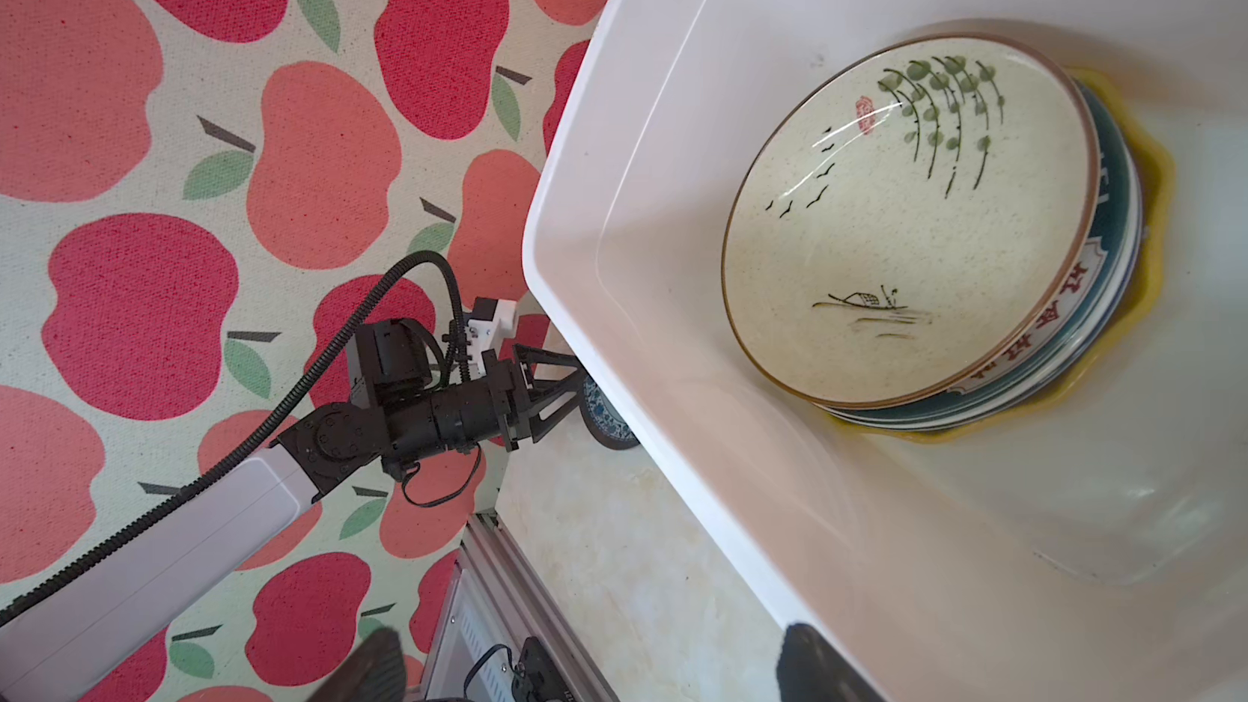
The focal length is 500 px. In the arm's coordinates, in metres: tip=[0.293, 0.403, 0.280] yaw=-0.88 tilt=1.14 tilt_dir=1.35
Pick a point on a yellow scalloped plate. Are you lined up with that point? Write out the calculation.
Yellow scalloped plate: pixel (1153, 157)
Spot straight below the gripper: (845, 612)
Gap right in the picture ≈ 0.093 m
Gap up in the picture ≈ 0.162 m
Picture right, in the arm's axes = (cos(yaw), sin(yaw)) = (cos(-0.88), sin(-0.88)) = (0.637, -0.771)
Picture up, in the arm's axes = (-sin(yaw), cos(yaw)) = (0.771, 0.637)
Move = gap right · picture right + gap up · picture up = 0.093 · (0.637, -0.771) + 0.162 · (0.771, 0.637) = (0.184, 0.031) m
Target = tip + move = (0.293, 0.403) + (0.184, 0.031) = (0.477, 0.434) m
Distance to move = √(0.184² + 0.031²) = 0.187 m
Lined up (within 0.02 m)? 0.187 ≥ 0.02, so no
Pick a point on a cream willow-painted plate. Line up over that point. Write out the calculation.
Cream willow-painted plate: pixel (913, 207)
Spot straight below the gripper: (845, 612)
Gap right in the picture ≈ 0.010 m
Gap up in the picture ≈ 0.177 m
Picture right, in the arm's axes = (cos(yaw), sin(yaw)) = (cos(-0.88), sin(-0.88)) = (0.637, -0.771)
Picture up, in the arm's axes = (-sin(yaw), cos(yaw)) = (0.771, 0.637)
Move = gap right · picture right + gap up · picture up = 0.010 · (0.637, -0.771) + 0.177 · (0.771, 0.637) = (0.143, 0.105) m
Target = tip + move = (0.293, 0.403) + (0.143, 0.105) = (0.436, 0.508) m
Distance to move = √(0.143² + 0.105²) = 0.177 m
Lined up to begin with (within 0.02 m)? 0.177 ≥ 0.02, so no
